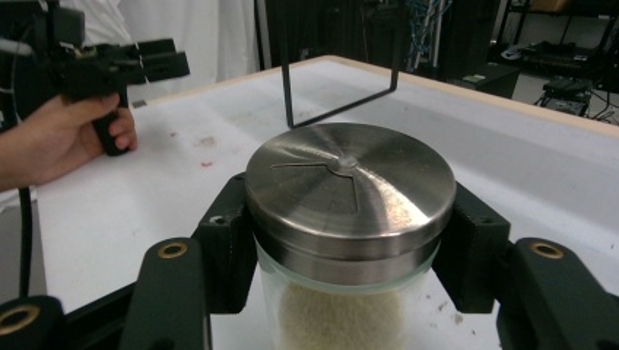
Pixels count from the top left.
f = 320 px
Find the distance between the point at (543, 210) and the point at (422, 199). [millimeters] Around 241 millimeters.
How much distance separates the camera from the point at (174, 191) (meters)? Around 0.296 meters.
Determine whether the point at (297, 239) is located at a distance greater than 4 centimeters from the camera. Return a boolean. true
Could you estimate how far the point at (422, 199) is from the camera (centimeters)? Looks like 7.4 centimeters.
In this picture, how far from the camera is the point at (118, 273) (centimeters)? 21.9 centimeters from the camera.
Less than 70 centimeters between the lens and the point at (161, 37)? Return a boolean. false
